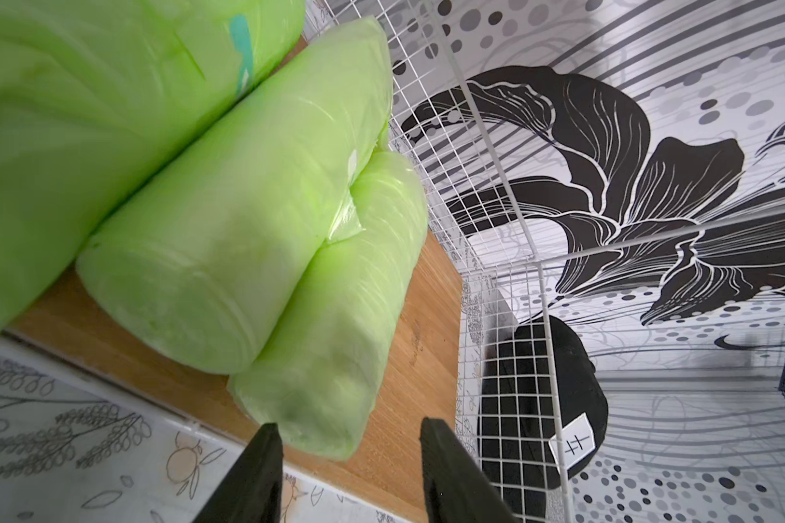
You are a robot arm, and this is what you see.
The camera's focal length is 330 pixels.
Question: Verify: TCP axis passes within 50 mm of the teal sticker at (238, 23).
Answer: no

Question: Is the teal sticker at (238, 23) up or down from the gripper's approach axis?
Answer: up

